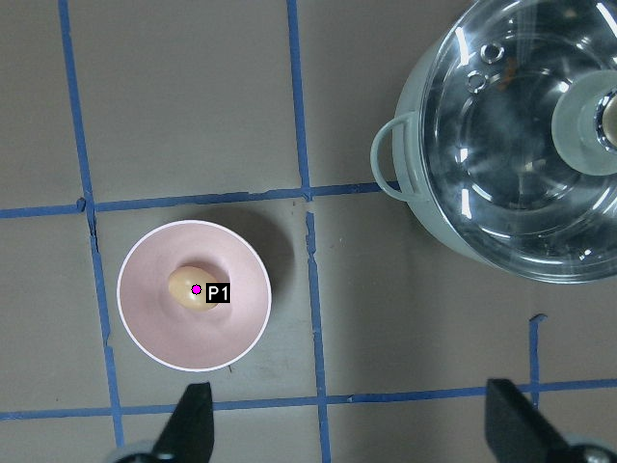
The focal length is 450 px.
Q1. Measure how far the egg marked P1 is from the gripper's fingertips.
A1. About 0.324 m.

